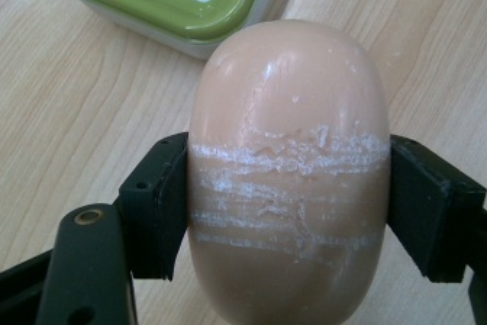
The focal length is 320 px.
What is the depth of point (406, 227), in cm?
7.8
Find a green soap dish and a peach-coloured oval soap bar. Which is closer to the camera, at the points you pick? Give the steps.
Green soap dish: at (187, 10), depth ≈ 12.9 cm
Peach-coloured oval soap bar: at (289, 147), depth ≈ 7.3 cm
Compare the depths: 7.3 < 12.9
Closer to the camera: peach-coloured oval soap bar
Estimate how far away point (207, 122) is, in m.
0.08
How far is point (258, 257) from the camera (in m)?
0.07
